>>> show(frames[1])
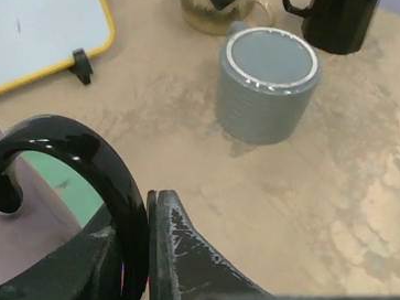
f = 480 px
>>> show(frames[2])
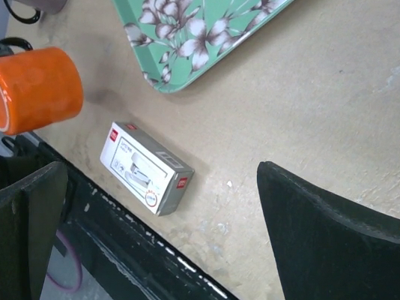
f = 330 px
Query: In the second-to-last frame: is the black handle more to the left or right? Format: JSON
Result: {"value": "left"}
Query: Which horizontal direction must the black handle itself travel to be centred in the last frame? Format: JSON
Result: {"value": "right"}
